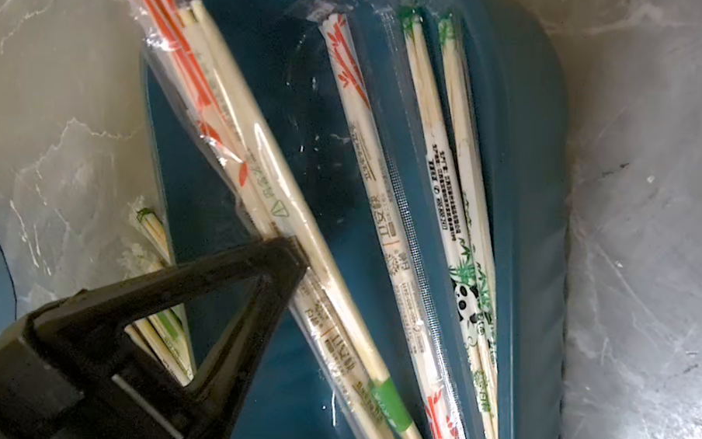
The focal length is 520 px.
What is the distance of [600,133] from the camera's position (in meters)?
0.167

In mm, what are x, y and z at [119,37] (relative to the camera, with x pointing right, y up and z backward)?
(-130, 99, -364)

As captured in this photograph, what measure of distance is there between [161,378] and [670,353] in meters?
0.170

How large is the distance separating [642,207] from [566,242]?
31mm

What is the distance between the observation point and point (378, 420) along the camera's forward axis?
0.731ft

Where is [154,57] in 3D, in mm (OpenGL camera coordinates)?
(-62, 50, -202)

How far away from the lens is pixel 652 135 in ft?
0.510

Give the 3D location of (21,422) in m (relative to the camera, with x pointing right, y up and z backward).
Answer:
(-0.085, -0.052, -0.161)

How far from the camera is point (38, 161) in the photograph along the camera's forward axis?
1.600 ft

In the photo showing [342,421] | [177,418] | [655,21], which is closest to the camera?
[655,21]

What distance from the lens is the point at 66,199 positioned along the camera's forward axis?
0.472m

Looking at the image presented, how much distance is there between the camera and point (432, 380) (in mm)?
223

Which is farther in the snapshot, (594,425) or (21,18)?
(21,18)

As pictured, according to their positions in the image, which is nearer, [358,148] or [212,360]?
[212,360]

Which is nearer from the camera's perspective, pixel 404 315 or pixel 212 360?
pixel 212 360

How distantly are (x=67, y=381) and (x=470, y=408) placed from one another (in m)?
0.144

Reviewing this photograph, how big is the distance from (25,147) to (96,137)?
0.119m

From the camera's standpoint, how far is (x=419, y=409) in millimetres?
243

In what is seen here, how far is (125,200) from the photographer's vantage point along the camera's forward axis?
408 millimetres

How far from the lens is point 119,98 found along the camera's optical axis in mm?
380

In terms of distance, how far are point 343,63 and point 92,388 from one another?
5.37 inches

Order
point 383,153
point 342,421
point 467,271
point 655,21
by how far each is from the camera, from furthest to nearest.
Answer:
point 342,421 > point 383,153 > point 467,271 > point 655,21

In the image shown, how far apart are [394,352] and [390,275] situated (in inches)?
1.41
